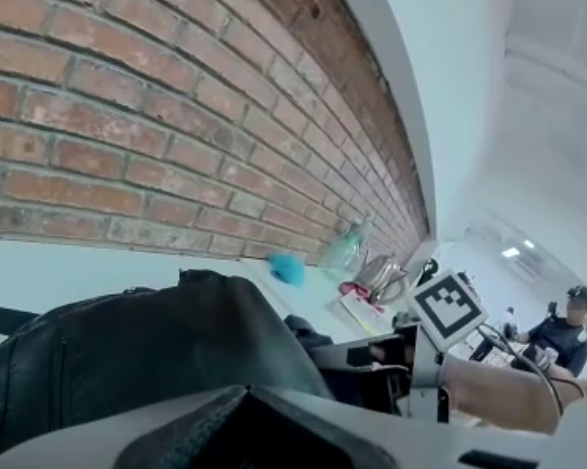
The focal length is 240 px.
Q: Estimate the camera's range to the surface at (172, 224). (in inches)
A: approx. 18.0 inches
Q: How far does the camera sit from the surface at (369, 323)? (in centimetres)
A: approx. 68.4 centimetres
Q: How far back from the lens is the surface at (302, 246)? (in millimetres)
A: approx. 895 millimetres
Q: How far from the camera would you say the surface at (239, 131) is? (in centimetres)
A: approx. 47.7 centimetres
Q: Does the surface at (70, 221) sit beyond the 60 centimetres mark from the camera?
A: no
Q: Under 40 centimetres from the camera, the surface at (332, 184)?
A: no
